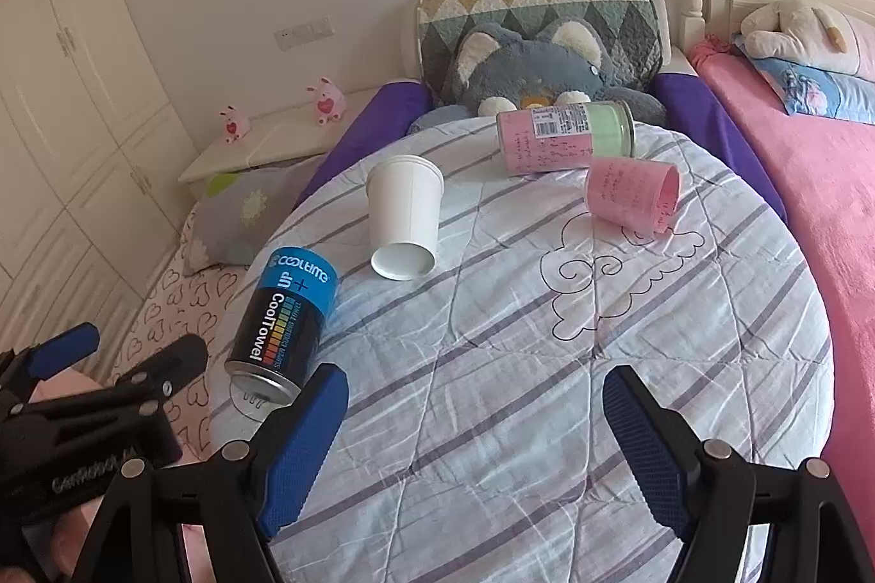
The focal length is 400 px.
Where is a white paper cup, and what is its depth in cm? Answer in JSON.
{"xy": [404, 186], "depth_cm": 32.5}
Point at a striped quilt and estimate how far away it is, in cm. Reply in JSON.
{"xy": [475, 516], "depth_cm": 19.9}
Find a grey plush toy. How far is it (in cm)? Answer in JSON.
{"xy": [500, 70], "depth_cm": 87.5}
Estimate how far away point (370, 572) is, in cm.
18.1
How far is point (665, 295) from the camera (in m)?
0.27
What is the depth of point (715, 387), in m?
0.22
